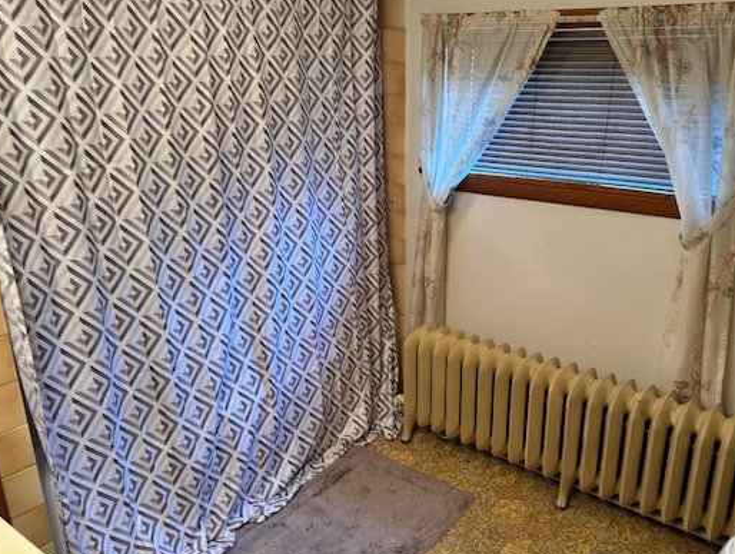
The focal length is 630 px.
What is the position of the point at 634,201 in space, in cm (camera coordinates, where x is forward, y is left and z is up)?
(218, -93, 26)

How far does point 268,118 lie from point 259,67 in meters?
0.17

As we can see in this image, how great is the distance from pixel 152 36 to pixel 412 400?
1723 mm

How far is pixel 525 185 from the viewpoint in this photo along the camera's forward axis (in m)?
2.43

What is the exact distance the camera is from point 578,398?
2.24 m

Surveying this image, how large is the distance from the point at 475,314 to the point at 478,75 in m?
0.98

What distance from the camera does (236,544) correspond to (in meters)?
2.25

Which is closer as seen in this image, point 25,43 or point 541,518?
point 25,43

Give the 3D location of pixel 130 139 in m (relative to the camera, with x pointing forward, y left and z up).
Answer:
(1.86, 0.68, 0.40)

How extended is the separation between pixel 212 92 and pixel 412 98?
0.93m

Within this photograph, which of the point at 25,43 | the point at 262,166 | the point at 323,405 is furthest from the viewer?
the point at 323,405

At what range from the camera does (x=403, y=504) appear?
2.42m

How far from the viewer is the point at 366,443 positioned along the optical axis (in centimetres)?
281

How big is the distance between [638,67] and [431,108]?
81cm

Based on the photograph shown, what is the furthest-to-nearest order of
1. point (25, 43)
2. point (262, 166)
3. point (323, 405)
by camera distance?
point (323, 405) > point (262, 166) > point (25, 43)

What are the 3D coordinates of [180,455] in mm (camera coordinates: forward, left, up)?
(2140, 627, -602)

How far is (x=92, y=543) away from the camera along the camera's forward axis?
1905 mm

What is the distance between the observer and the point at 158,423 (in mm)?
2060

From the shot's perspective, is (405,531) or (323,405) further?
(323,405)

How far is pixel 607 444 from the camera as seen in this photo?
7.23 ft

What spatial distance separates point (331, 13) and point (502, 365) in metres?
1.49

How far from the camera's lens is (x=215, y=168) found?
82.2 inches

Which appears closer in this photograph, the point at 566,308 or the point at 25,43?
the point at 25,43
